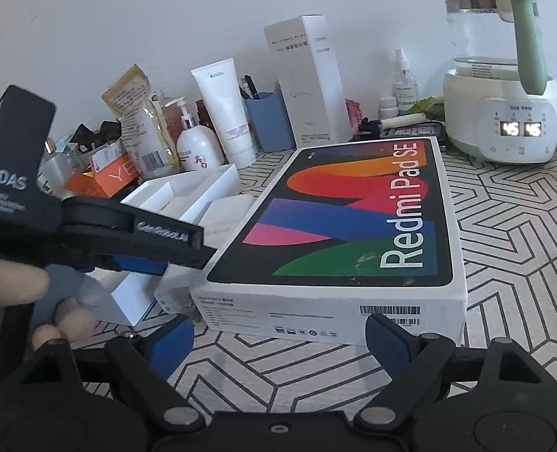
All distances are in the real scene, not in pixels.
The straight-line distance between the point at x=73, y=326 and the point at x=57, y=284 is 3 centimeters.
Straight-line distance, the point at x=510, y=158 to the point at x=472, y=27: 16 centimeters.
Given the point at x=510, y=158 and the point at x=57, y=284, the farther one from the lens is the point at x=510, y=158.
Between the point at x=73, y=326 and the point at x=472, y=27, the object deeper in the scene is the point at x=472, y=27.
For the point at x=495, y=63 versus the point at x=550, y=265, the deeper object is the point at x=495, y=63.
